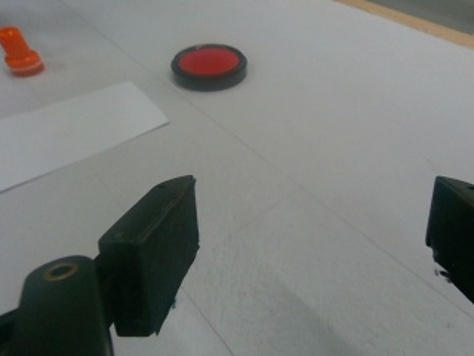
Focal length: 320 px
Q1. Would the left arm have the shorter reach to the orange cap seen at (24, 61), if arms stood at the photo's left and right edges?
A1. Yes

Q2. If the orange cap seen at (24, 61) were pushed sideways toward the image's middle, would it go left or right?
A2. Right

